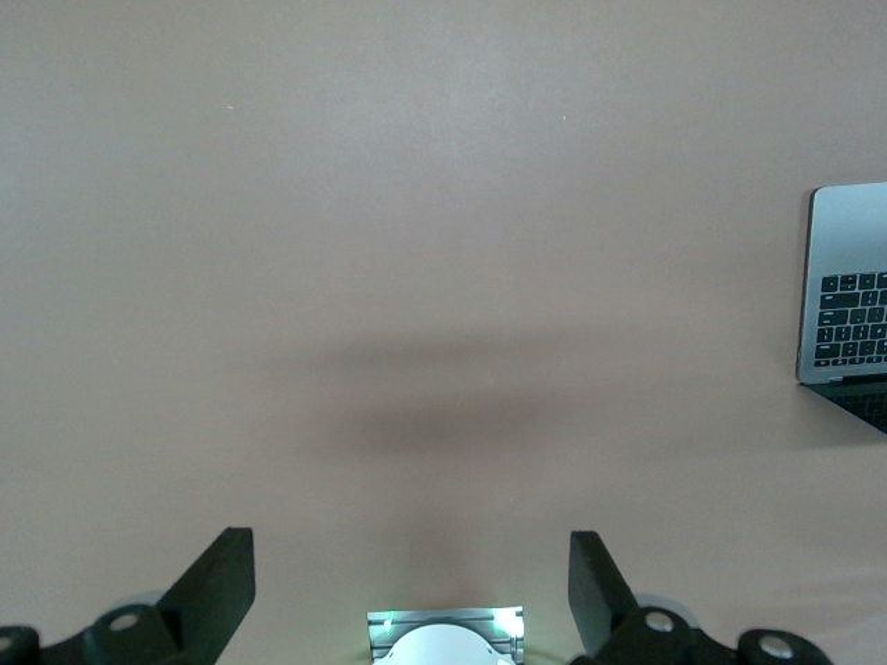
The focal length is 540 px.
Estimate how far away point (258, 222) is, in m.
0.554
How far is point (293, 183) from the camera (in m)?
0.545
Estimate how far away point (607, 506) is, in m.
0.628
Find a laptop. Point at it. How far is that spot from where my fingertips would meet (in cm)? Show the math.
Where the fingertips would meet: pixel (414, 541), depth ≈ 16.4 cm
Laptop: pixel (841, 347), depth ≈ 57.7 cm
Ahead = object depth − fingertip depth = 57.7 − 16.4 = 41.3 cm
Right of the fingertips ≈ 43.8 cm
Down from the fingertips ≈ -5.3 cm
Total distance = √(ahead² + right² + down²) = √(41.3² + 43.8² + (-5.3)²) = 60.4 cm
